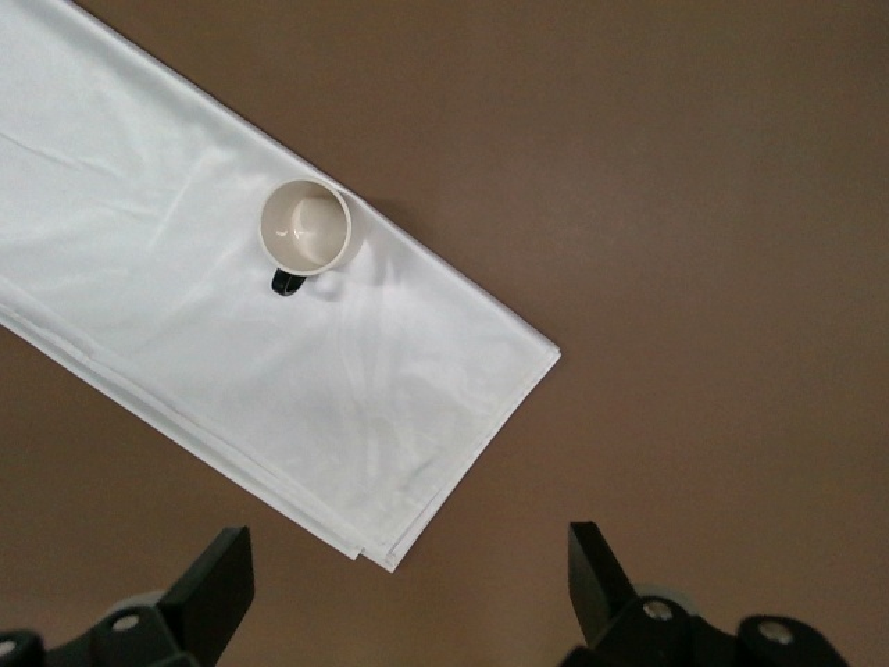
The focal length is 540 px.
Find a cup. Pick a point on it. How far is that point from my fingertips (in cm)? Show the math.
Where the fingertips would meet: pixel (412, 531), depth ≈ 16.4 cm
Cup: pixel (307, 232), depth ≈ 60.5 cm
Forward = object depth - fingertip depth = 60.5 - 16.4 = 44.1 cm
Right of the fingertips ≈ -14.7 cm
Down from the fingertips ≈ -17.6 cm
Distance = sqrt(forward^2 + right^2 + down^2) = sqrt(44.1^2 + (-14.7)^2 + (-17.6)^2) = 49.7 cm
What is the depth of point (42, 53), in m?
0.58
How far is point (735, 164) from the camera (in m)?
0.58
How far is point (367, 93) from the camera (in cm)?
58.5
